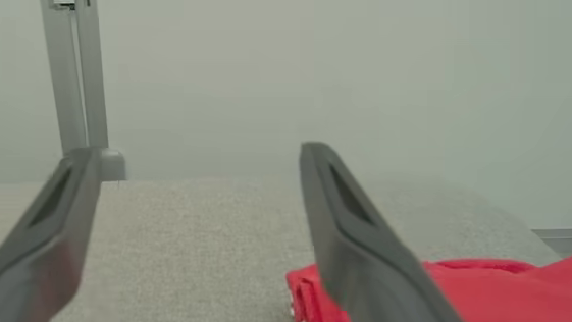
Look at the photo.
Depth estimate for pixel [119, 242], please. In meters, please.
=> Roughly 0.369 meters from the viewpoint.
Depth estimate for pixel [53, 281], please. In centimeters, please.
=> Estimated at 7.8 centimeters.
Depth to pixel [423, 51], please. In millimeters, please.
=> I'd say 773 millimeters.
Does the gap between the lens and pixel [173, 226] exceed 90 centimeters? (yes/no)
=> no
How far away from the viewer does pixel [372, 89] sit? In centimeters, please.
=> I'd say 78.9 centimeters.
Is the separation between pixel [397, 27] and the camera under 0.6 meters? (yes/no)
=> no
